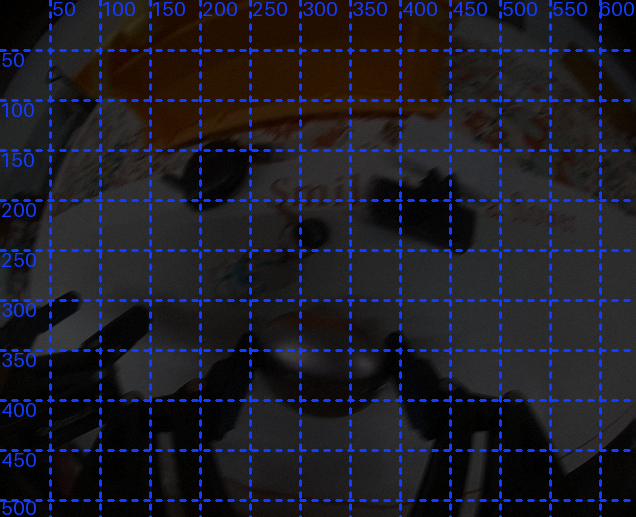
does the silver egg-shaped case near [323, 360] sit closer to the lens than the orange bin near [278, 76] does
yes
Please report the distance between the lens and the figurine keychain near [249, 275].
around 131 millimetres
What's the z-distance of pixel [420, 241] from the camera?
around 147 millimetres
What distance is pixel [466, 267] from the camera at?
around 140 millimetres
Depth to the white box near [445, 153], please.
around 139 millimetres
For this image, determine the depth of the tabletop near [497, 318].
around 130 millimetres
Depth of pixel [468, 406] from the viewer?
around 59 millimetres
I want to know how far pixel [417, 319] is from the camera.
around 138 millimetres
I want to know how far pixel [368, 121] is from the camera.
around 170 millimetres
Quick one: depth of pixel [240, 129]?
around 185 millimetres
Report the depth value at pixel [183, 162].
around 189 millimetres
